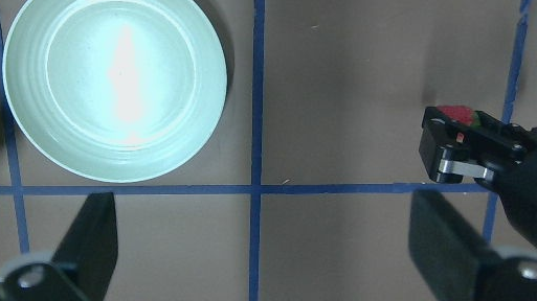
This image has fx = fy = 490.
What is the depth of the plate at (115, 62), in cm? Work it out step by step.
Real size ~ 19.7 cm
Edges: (3, 74), (225, 74)
Size in the image = 225 - 3 = 222 px
Depth = focal length * real size / size in the image = 490 * 19.7 / 222 = 43.5 cm
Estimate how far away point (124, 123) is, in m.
0.462
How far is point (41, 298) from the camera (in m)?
0.093
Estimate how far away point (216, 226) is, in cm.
50.2
